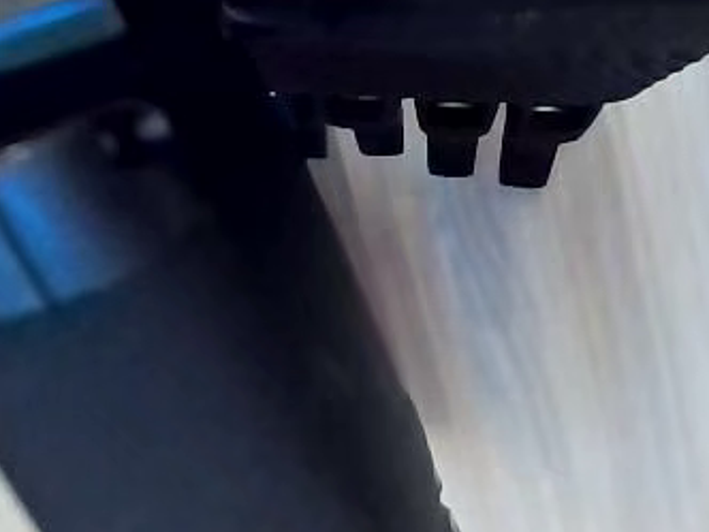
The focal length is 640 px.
Out of the point at 332,255 and the point at 616,276, which one is the farther away?
a. the point at 616,276
b. the point at 332,255
a. the point at 616,276
Can you tell me which is farther away, the folder at 9,50 or the point at 534,310?
a. the point at 534,310
b. the folder at 9,50
a. the point at 534,310
What's the z-distance of the point at 558,197 from the camera?
a. 57 millimetres
b. 111 millimetres
c. 214 millimetres
c. 214 millimetres
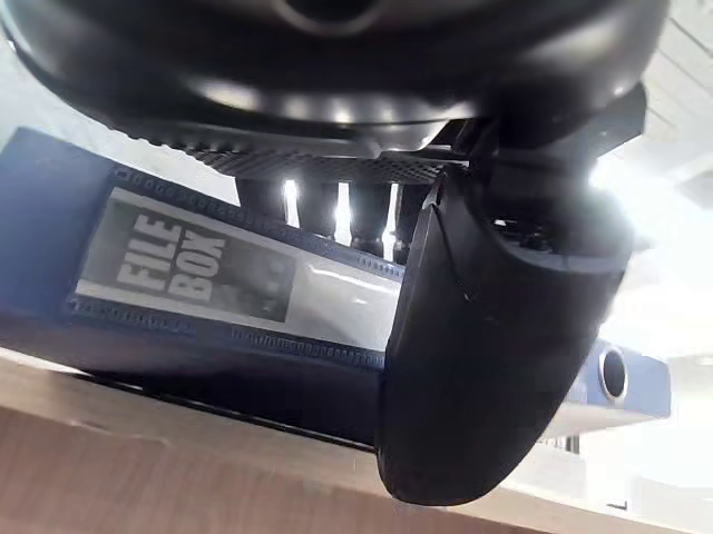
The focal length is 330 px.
Out of the pale label at 191,260 and the point at 498,146, which one is the farther away?
a. the point at 498,146
b. the pale label at 191,260
b. the pale label at 191,260
Can you tell me which is farther away, the point at 345,270 or the point at 221,407?
a. the point at 345,270
b. the point at 221,407
b. the point at 221,407
What's the z-distance of the point at 185,254 from the camera?
a. 78 millimetres
b. 36 millimetres
a. 78 millimetres
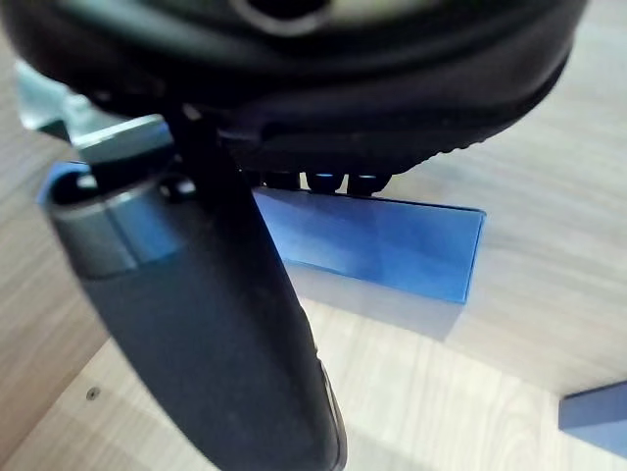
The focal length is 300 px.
Out of the point at 529,34 and the blue folder at 392,245, which one is the farther away?
a. the point at 529,34
b. the blue folder at 392,245
b. the blue folder at 392,245
Can you tell me which is farther away, the point at 306,32 or the point at 298,135?
a. the point at 298,135
b. the point at 306,32
a. the point at 298,135
What's the z-distance of the point at 507,120 from the camera?
a. 103 millimetres
b. 61 millimetres
b. 61 millimetres
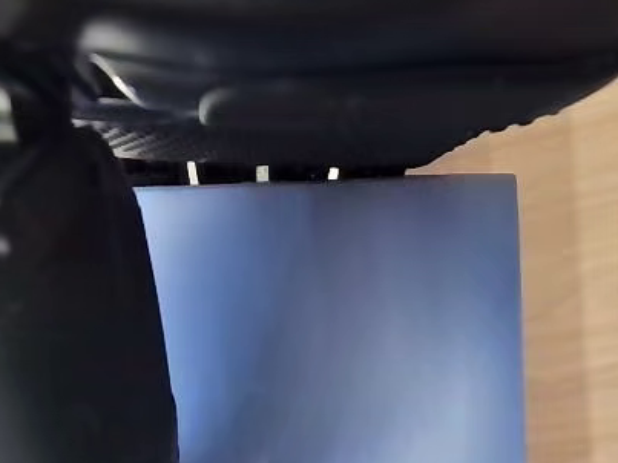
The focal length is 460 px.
What's the z-distance of the point at 278,190 from the camera?
a. 99 millimetres
b. 53 millimetres
a. 99 millimetres
